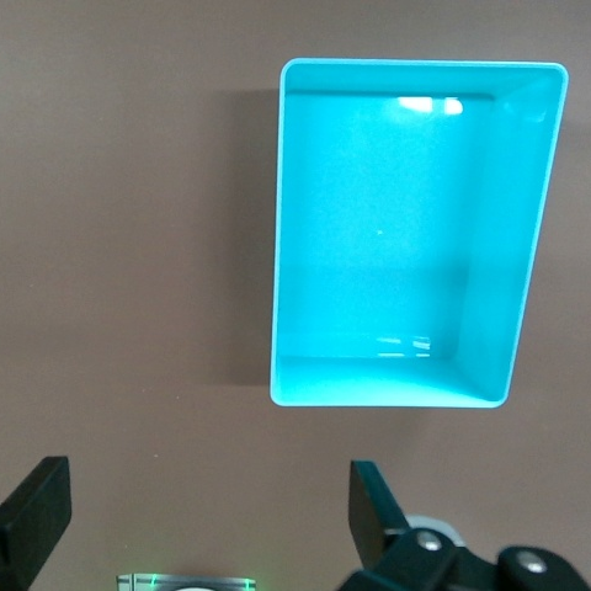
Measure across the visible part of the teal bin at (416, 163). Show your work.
Physical size ~ 25.6 cm
Opposite edges: (275, 229), (538, 238)
Size in pixels = sqrt((538 - 275)**2 + (238 - 229)**2) = 263 px
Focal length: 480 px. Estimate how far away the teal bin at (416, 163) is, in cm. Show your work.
Depth = focal length * physical size / size in pixels = 480 * 25.6 / 263 = 46.7 cm
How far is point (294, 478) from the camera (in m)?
0.63
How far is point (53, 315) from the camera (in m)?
0.56
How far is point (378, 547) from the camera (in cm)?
11.6
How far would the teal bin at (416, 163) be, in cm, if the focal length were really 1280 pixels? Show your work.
Depth = focal length * physical size / size in pixels = 1280 * 25.6 / 263 = 124.6 cm
